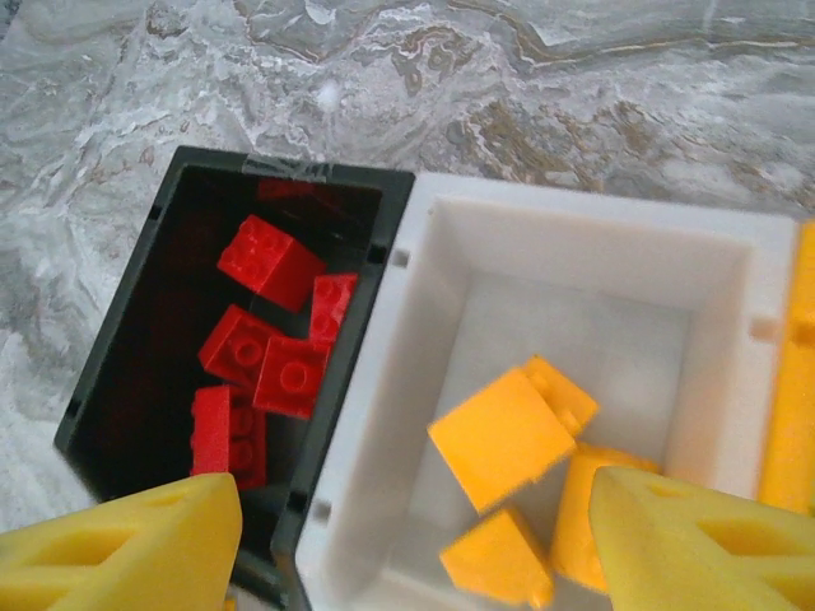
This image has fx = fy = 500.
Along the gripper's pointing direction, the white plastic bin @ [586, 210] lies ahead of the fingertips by 9.0 centimetres.
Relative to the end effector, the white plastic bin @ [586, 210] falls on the right.
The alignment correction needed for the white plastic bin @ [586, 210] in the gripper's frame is 5.7 centimetres to the right and 3.1 centimetres up.
